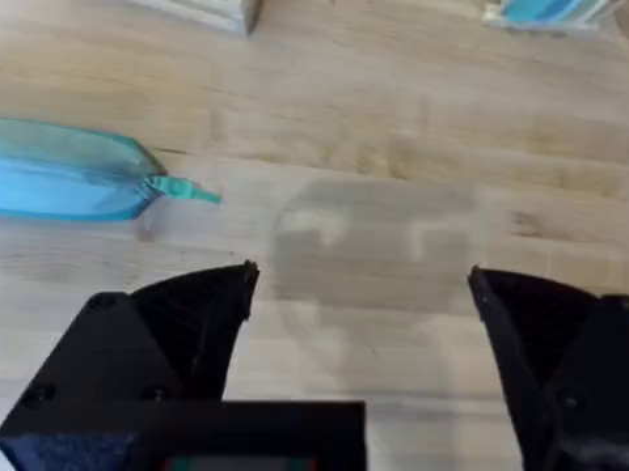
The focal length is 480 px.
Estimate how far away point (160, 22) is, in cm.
45.7
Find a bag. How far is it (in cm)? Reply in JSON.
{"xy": [39, 170], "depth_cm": 38.6}
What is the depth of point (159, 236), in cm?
45.9
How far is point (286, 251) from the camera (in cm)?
47.5
